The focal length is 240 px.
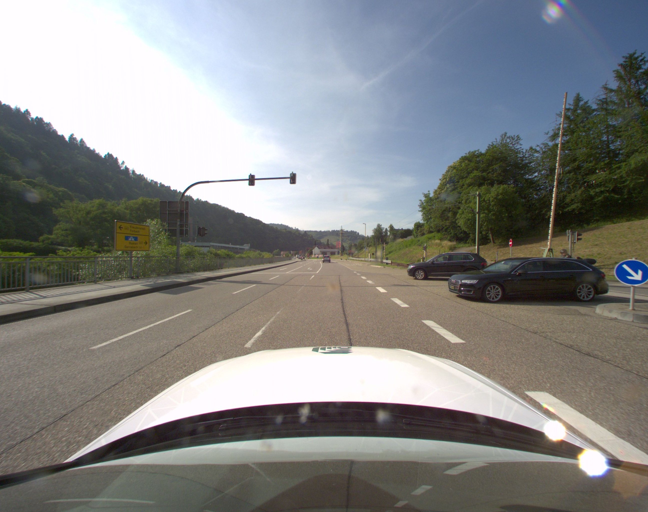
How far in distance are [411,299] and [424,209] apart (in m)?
48.0

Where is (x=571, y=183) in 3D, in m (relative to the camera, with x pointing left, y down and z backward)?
(-32.33, -9.31, -32.33)

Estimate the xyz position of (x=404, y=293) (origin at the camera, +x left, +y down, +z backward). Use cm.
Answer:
(-302, 154, -967)

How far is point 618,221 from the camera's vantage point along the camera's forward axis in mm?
29715

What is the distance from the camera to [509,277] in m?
7.71

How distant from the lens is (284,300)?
8353 mm

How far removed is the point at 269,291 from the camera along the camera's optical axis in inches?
410

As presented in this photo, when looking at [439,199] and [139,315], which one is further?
[439,199]

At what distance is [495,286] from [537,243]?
1166 inches

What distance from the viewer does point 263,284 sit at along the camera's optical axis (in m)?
13.0

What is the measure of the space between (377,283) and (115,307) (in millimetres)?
10974

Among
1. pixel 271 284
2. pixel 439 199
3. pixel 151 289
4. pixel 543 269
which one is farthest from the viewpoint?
pixel 439 199

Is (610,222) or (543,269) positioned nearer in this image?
(543,269)

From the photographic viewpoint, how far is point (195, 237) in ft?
56.0

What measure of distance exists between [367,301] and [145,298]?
7945mm

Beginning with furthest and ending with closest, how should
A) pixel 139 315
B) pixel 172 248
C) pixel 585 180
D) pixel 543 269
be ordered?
pixel 585 180 → pixel 172 248 → pixel 543 269 → pixel 139 315

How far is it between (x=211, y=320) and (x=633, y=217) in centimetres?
4576

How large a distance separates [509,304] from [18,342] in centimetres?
1141

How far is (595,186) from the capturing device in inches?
1233

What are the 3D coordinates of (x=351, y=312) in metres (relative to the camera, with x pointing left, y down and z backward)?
(-0.62, 1.54, -6.55)

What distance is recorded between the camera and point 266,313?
655 centimetres

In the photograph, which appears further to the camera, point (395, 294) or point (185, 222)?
point (185, 222)

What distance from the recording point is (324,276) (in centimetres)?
1781
